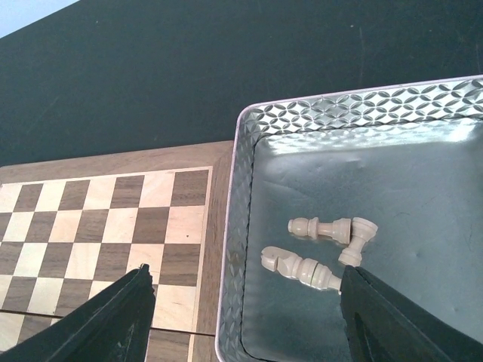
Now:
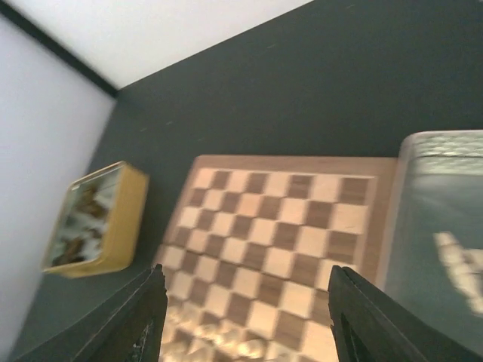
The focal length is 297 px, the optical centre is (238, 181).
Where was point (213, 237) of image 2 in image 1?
[16, 281]
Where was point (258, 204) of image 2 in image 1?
[77, 223]
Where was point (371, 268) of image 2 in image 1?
[216, 287]
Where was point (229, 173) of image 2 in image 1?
[40, 186]
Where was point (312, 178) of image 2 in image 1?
[141, 178]
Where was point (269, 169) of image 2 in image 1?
[90, 174]
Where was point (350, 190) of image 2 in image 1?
[186, 187]
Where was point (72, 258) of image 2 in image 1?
out of view
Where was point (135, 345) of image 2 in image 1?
on the gripper
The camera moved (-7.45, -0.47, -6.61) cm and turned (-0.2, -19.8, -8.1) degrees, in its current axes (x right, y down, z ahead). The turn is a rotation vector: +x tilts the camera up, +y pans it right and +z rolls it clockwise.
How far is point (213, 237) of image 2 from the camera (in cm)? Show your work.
Match in image 1: (16, 281)
Lens distortion: small
Without the rotation = (16, 281) rotated by (0.2, 19.8, 8.1) degrees = (138, 243)
Shift in x = 138 - 213 = -75 px
Pixels from centre = 138 - 238 = -100 px
Depth = (focal length × move right - pixels from centre × move ahead) / shift = (297 × (-7.45) - (-100) × (-6.61)) / (-75) = (-2212.65 - 661) / (-75) = -2873.65 / (-75) = 38.3 cm
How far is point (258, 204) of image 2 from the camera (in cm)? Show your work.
Match in image 1: (77, 223)
Lens distortion: small
Without the rotation = (77, 223) rotated by (0.2, 19.8, 8.1) degrees = (189, 204)
Shift in x = 189 - 258 = -69 px
Pixels from centre = 189 - 238 = -49 px
Depth = (focal length × move right - pixels from centre × move ahead) / shift = (297 × (-7.45) - (-49) × (-6.61)) / (-69) = (-2212.65 - 323.89) / (-69) = -2536.54 / (-69) = 36.8 cm
